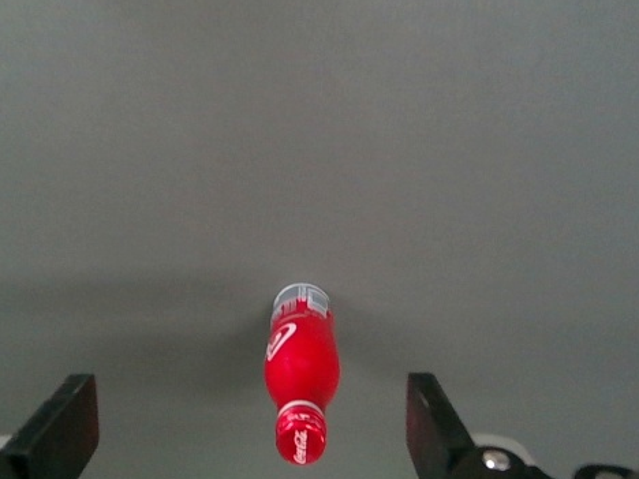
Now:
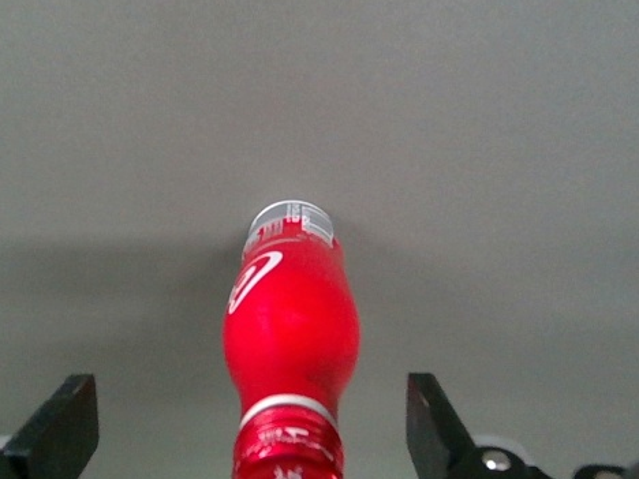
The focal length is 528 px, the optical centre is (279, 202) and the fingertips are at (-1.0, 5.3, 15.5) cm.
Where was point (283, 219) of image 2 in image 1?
[296, 299]
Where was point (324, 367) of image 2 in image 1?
[317, 390]
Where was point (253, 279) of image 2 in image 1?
[280, 340]
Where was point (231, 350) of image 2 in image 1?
[270, 380]
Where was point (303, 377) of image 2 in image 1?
[308, 392]
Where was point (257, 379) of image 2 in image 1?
[284, 393]
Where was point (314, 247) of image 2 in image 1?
[315, 319]
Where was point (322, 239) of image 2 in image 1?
[320, 313]
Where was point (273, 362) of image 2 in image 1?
[292, 385]
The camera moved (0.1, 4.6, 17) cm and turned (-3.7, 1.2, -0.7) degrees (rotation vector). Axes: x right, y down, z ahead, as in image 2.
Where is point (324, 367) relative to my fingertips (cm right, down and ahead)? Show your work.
Same point in image 1: (317, 390)
Lens distortion: small
Without the rotation = (317, 390) rotated by (3.7, -1.2, 0.7) degrees = (303, 353)
Disparity in x = 303 - 324 = -21 px
Pixels from centre = 303 - 279 = 24 px
Depth = (focal length × move right - pixels from centre × move ahead) / disparity = (528 × 0.1 - 24 × 17) / (-21) = (52.8 - 408) / (-21) = -355.2 / (-21) = 16.9 cm
Right of the camera = (x - centre x) × depth / focal length = (324 - 279) × 16.9 / 528 = 1.4 cm
Down from the camera = (y - centre y) × depth / focal length = (367 - 202) × 16.9 / 528 = 5.3 cm
Offset = (right, down, depth) - fingertips = (1.4, 5.3, 16.9) - (-1.0, 5.3, 15.5) = (2.4, 0.0, 1.4) cm
If I closed now, would that point be between the fingertips? maybe
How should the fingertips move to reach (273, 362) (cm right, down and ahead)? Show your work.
Same point in image 1: (292, 385)
Lens distortion: small, but the parallax is too slight for a reliable depth
Depth by eye ≈ 16.3 cm
Right of the camera = (x - centre x) × depth / focal length = (273 - 279) × 16.3 / 528 = -0.2 cm
Down from the camera = (y - centre y) × depth / focal length = (362 - 202) × 16.3 / 528 = 4.9 cm
Offset = (right, down, depth) - fingertips = (-0.2, 4.9, 16.3) - (-1.0, 5.3, 15.5) = (0.8, -0.4, 0.8) cm
If I closed now, would that point be between the fingertips? maybe
